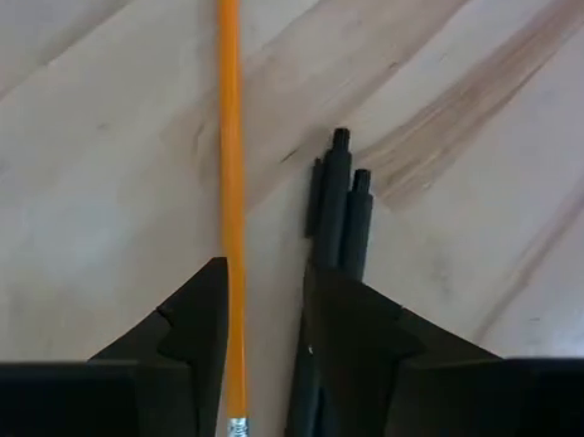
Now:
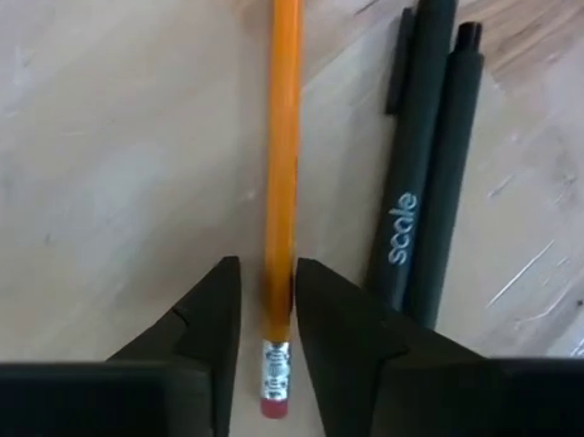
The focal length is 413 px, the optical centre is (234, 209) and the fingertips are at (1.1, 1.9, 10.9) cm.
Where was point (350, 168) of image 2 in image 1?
[279, 277]
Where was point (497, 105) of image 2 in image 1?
[389, 224]
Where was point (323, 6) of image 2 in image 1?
[258, 160]
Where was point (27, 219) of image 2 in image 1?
[30, 332]
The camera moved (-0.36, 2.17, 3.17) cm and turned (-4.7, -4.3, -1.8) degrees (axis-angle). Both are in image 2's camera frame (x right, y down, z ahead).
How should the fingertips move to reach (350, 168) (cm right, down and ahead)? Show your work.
Match in image 1: (279, 277)
Lens distortion: small
Without the rotation = (279, 277) rotated by (4.7, 4.3, 1.8) degrees = (308, 245)
Shift in y = 245 - 168 = 77 px
Pixels from centre = 245 - 209 = 36 px
Depth = (focal length * move down - pixels from centre * move ahead) / shift = (413 * 2.17 - 36 * 3.17) / 77 = (896.21 - 114.12) / 77 = 782.09 / 77 = 10.2 cm
Right of the camera = (x - centre x) * depth / focal length = (350 - 234) * 10.2 / 413 = 2.9 cm
Down from the camera = (y - centre y) * depth / focal length = (168 - 209) * 10.2 / 413 = -1.0 cm
Offset = (right, down, depth) - fingertips = (2.9, -1.0, 10.2) - (1.1, 1.9, 10.9) = (1.8, -2.9, -0.7) cm
Between the fingers? no
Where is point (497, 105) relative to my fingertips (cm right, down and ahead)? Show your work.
Match in image 1: (389, 224)
Lens distortion: small
Without the rotation = (389, 224) rotated by (4.7, 4.3, 1.8) degrees = (425, 196)
Shift in y = 196 - 105 = 91 px
Pixels from centre = 196 - 209 = -13 px
Depth = (focal length * move down - pixels from centre * move ahead) / shift = (413 * 2.17 - (-13) * 3.17) / 91 = (896.21 - (-41.21)) / 91 = 937.42 / 91 = 10.3 cm
Right of the camera = (x - centre x) * depth / focal length = (497 - 234) * 10.3 / 413 = 6.6 cm
Down from the camera = (y - centre y) * depth / focal length = (105 - 209) * 10.3 / 413 = -2.6 cm
Offset = (right, down, depth) - fingertips = (6.6, -2.6, 10.3) - (1.1, 1.9, 10.9) = (5.5, -4.5, -0.6) cm
Between the fingers? no
